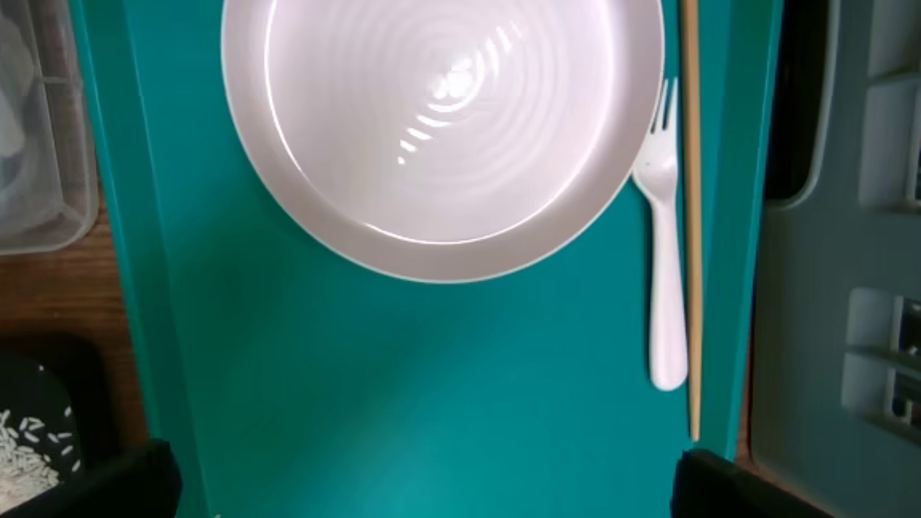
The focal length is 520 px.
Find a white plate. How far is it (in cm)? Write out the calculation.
Location: (442, 113)
Opposite edges: (241, 137), (643, 137)
Span in the image = 643 − 241 = 402 px
Physical span ≈ 17.6 cm
Depth = focal length × physical span / span in the image = 520 × 17.6 / 402 = 22.8 cm
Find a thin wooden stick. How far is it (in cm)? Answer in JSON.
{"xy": [691, 153], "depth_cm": 25.4}
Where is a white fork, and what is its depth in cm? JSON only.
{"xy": [655, 170], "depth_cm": 25.2}
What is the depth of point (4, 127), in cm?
19.6
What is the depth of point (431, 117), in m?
0.236
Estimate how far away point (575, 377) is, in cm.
28.1
